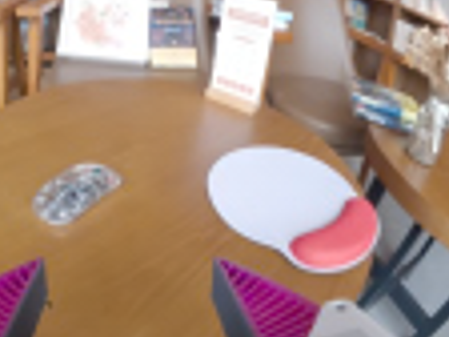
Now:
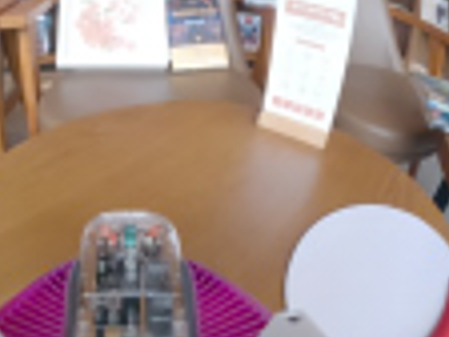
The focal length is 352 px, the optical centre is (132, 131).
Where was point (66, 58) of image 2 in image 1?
[64, 48]
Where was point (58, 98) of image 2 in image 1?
[55, 77]
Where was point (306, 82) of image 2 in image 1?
[240, 66]
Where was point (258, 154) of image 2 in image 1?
[201, 112]
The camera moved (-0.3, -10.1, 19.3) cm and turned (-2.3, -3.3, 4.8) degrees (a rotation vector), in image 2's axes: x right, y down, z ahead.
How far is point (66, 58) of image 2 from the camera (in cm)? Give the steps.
Same point in image 1: (64, 48)
Lens distortion: small
Corrected for the turn = (64, 48) rotated by (2.3, 3.3, -4.8) degrees = (77, 39)
Parallax in y = 39 − 58 = -19 px
Pixels from centre = 39 − 131 = -92 px
Depth = (focal length × move down − pixels from centre × move ahead) / parallax = (352 × (-10.1) − (-92) × 19.3) / (-19) = (-3555.2 − (-1775.6)) / (-19) = -1779.6 / (-19) = 93.7 cm
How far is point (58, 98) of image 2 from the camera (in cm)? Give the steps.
Same point in image 1: (55, 77)
Lens distortion: small
Corrected for the turn = (55, 77) rotated by (2.3, 3.3, -4.8) degrees = (71, 69)
Parallax in y = 69 − 98 = -29 px
Pixels from centre = 69 − 131 = -62 px
Depth = (focal length × move down − pixels from centre × move ahead) / parallax = (352 × (-10.1) − (-62) × 19.3) / (-29) = (-3555.2 − (-1196.6)) / (-29) = -2358.6 / (-29) = 81.3 cm
